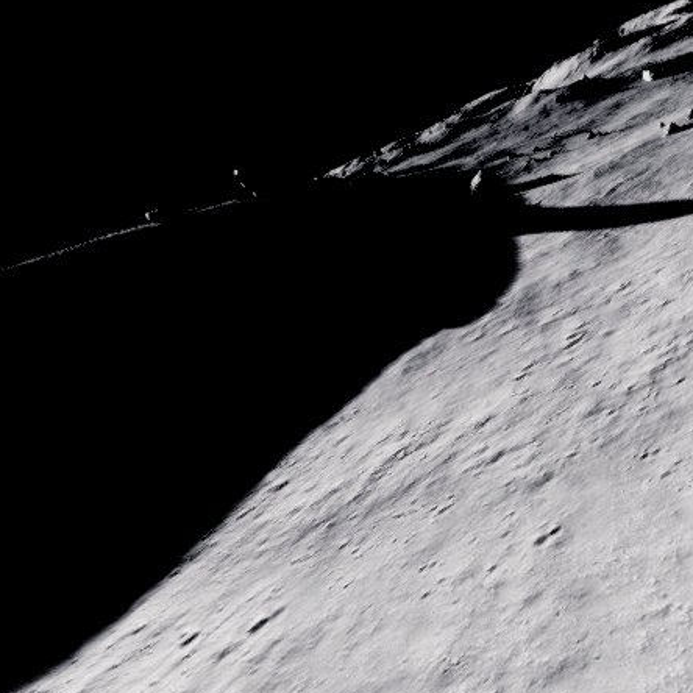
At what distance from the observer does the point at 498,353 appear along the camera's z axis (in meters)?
26.4

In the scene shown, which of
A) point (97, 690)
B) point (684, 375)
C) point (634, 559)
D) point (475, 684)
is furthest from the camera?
point (97, 690)

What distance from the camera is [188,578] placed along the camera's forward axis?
21924mm

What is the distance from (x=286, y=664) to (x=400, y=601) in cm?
363

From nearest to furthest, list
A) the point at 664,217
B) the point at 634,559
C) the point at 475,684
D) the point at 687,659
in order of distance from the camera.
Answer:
the point at 687,659 < the point at 475,684 < the point at 634,559 < the point at 664,217

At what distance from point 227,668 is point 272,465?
13.8 metres

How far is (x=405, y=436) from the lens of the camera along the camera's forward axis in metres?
22.7

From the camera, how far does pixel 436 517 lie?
1550 centimetres

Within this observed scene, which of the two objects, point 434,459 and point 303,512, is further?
point 303,512

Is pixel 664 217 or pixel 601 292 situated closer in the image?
pixel 601 292

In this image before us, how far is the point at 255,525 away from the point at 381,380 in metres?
12.3

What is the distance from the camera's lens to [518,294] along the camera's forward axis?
34.6 metres

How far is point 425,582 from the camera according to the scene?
1292 cm

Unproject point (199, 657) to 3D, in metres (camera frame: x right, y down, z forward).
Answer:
(-4.79, 10.25, 16.00)

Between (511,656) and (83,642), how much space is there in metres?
19.8

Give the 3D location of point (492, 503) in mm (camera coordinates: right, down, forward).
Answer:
(4530, 4880, 14565)

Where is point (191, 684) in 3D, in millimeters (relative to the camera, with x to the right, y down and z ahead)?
(-4716, 10390, 14890)

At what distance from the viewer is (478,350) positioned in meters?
28.2

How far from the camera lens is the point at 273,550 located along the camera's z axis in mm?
19873

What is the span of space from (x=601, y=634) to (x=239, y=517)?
751 inches

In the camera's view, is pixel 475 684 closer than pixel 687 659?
No

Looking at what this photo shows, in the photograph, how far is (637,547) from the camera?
10135mm

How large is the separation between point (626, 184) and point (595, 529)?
4206 centimetres
